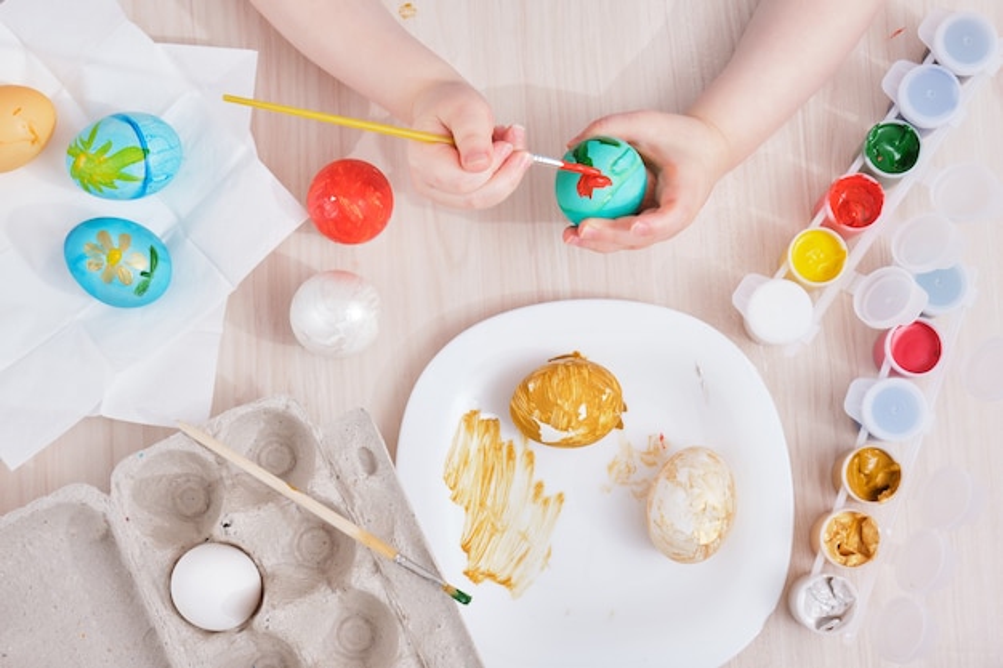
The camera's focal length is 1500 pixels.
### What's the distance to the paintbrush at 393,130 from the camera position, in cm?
It's about 67.4 centimeters away.

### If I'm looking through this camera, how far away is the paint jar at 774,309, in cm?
The camera is 75.2 centimeters from the paint jar at 774,309.

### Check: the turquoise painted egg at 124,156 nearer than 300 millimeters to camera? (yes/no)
No.

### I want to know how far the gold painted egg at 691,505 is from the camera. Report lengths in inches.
The camera is 28.1 inches from the gold painted egg at 691,505.

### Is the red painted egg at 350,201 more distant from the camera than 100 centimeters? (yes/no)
No.

